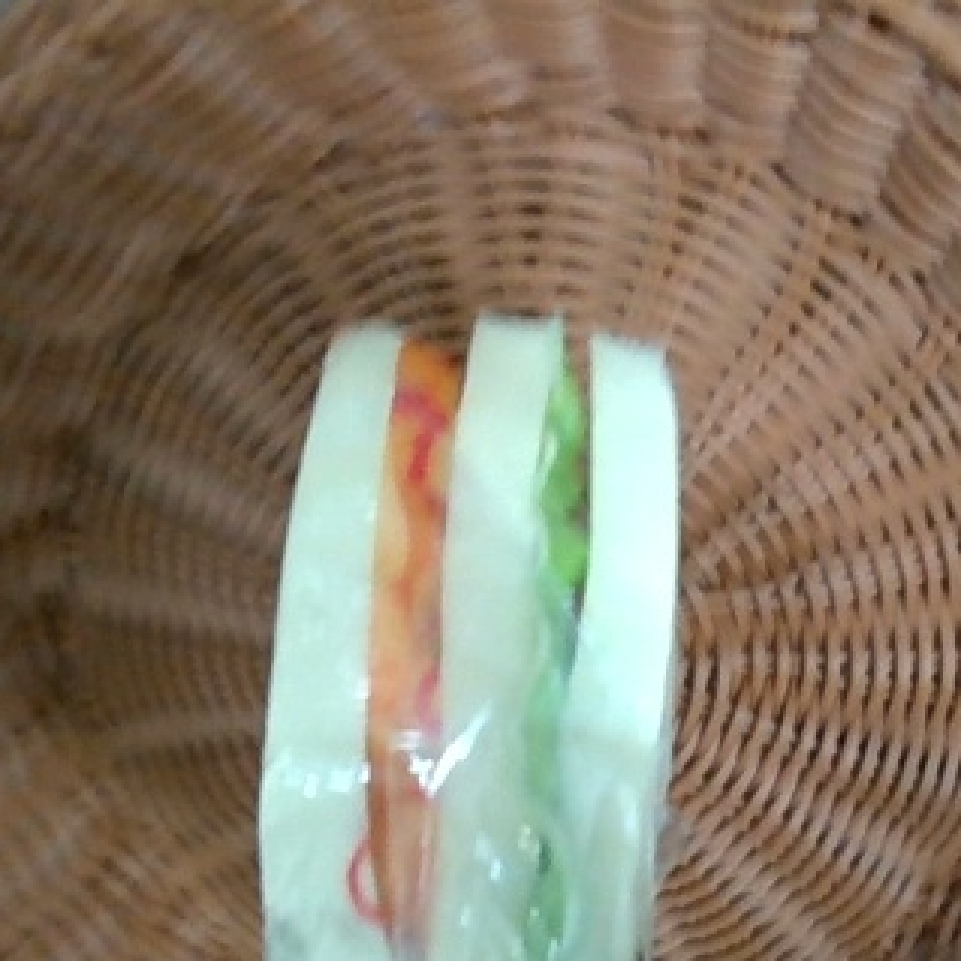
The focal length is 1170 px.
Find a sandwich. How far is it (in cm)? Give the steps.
Pixel: (465, 760)
Edge pixels: (260, 799), (657, 821)
Apparent size = sqrt((657 - 260)^2 + (821 - 799)^2) = 398 px
Actual size ≈ 3.9 cm
Distance = focal length * actual size / apparent size = 1170 * 3.9 / 398 = 11.5 cm
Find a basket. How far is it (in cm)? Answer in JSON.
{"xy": [700, 103], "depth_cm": 22.1}
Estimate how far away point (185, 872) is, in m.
0.271
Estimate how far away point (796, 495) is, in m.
0.244
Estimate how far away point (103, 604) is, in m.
0.259
